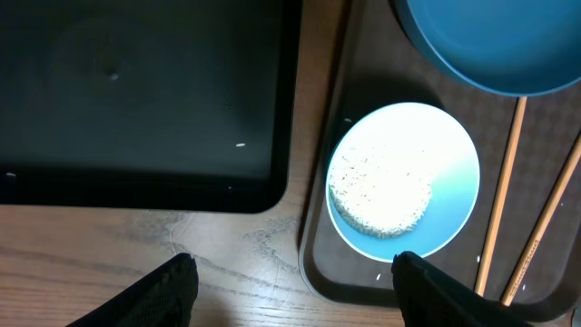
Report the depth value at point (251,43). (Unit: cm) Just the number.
23.0
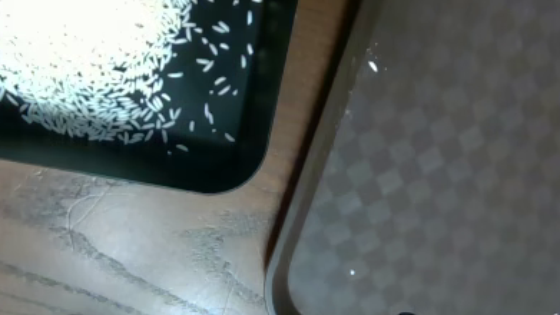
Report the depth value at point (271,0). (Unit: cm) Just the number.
23.2
